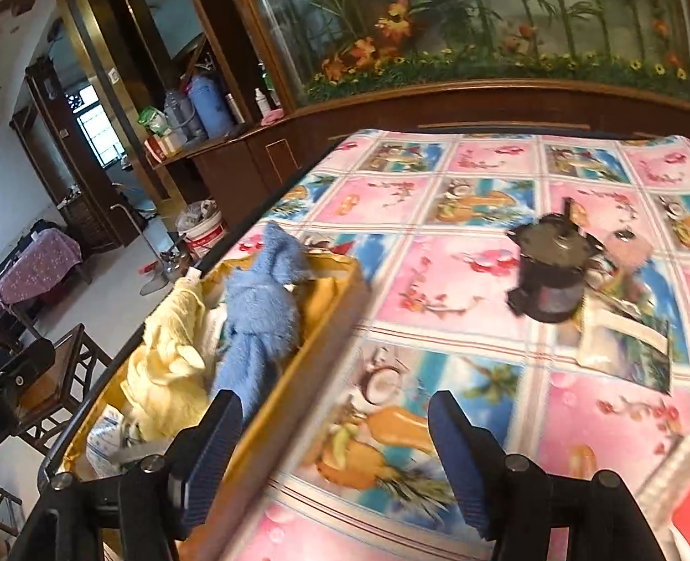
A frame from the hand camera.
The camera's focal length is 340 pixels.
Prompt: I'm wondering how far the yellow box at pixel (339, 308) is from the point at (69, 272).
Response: 158.0 inches

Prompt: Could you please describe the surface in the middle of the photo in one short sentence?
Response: It is a table covered with a colourful cloth printed with squares of fruit, flowers and beach scenes.

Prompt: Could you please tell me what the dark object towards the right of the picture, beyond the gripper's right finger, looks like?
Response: A small black lidded pot

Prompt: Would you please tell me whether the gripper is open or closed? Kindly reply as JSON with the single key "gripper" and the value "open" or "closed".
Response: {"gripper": "open"}

